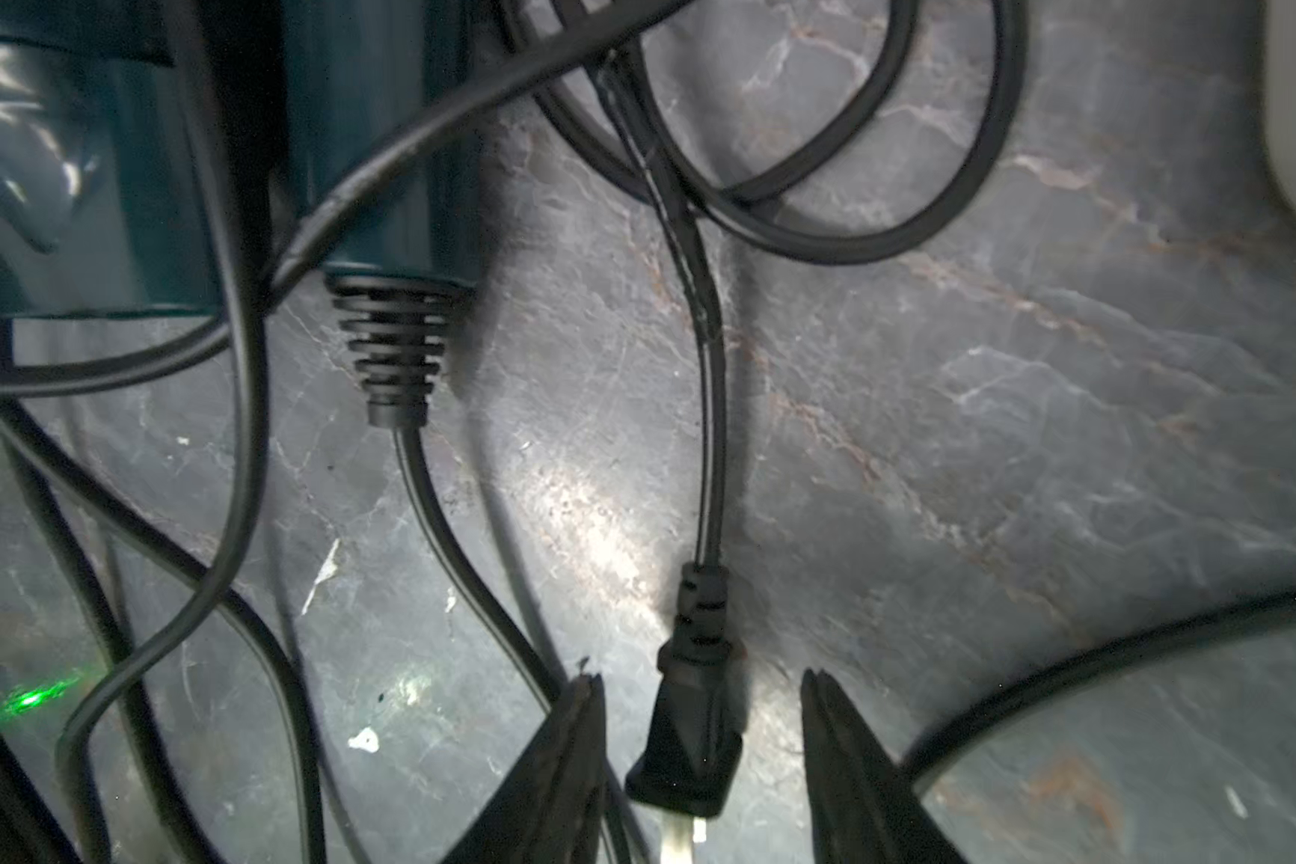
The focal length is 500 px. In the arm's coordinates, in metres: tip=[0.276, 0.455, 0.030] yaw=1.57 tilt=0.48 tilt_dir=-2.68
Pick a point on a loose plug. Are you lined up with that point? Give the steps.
Loose plug: at (687, 751)
Spot straight below the gripper: (706, 699)
Error right in the image ~ -0.003 m
Error up in the image ~ -0.009 m
Image right, in the arm's axes = (cos(yaw), sin(yaw)) = (cos(1.57), sin(1.57)) = (0.001, 1.000)
Image up, in the arm's axes = (-sin(yaw), cos(yaw)) = (-1.000, 0.001)
Move = error right * image right + error up * image up = -0.003 * (0.001, 1.000) + (-0.009) * (-1.000, 0.001) = (0.009, -0.003) m
Target = tip + move = (0.276, 0.455) + (0.009, -0.003) = (0.285, 0.452) m
Distance to move = sqrt(0.009**2 + (-0.003)**2) = 0.009 m
Lined up (within 0.02 m)? 0.009 < 0.02, so yes
